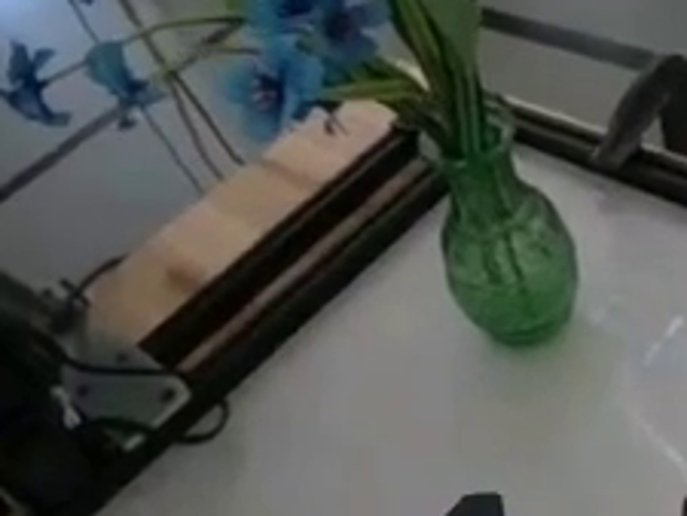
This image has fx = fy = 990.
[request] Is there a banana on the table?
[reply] No, there's no banana.
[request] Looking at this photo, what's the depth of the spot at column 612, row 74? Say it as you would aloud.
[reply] two hundred sixteen centimetres
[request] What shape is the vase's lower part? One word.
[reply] Round
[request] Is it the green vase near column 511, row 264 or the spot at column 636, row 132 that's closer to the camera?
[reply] the green vase near column 511, row 264
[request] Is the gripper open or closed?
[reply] The gripper looks open, with its dark tips apart at the bottom edge.
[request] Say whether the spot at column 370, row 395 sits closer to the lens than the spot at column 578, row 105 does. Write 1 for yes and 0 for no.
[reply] 1
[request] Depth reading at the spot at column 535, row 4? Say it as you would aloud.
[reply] two hundred forty-eight centimetres
